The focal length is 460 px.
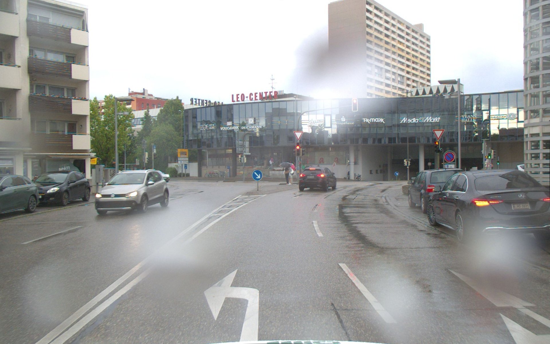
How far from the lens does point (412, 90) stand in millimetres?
79589

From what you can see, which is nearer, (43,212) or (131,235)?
(131,235)

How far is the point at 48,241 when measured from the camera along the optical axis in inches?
410

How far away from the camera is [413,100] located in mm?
72890

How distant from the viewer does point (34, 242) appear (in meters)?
10.2

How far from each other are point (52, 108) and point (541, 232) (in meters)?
36.3

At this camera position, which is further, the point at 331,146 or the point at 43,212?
the point at 331,146

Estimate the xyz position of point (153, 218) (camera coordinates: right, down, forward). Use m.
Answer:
(-3.89, 1.46, 14.32)

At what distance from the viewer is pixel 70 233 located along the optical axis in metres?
11.5

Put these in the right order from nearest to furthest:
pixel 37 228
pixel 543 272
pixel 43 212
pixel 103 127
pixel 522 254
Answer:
pixel 543 272 → pixel 522 254 → pixel 37 228 → pixel 43 212 → pixel 103 127

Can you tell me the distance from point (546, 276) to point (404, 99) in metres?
69.4

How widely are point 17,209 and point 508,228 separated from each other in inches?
615

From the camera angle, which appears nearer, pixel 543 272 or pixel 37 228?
pixel 543 272

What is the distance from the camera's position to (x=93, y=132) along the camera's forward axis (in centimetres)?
4742

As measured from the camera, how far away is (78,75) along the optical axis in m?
38.2

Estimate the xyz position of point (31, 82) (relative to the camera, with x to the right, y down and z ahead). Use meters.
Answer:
(-19.92, -6.62, 37.22)

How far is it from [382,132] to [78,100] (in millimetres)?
48322

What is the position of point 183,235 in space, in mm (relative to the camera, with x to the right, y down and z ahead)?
(-2135, 1413, 10318)

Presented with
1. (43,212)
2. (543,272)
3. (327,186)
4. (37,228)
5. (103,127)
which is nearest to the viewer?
(543,272)

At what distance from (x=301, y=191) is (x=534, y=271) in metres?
20.1

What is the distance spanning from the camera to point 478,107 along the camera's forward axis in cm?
7043

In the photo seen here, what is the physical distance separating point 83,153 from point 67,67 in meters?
6.72

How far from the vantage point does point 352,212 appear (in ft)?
52.9
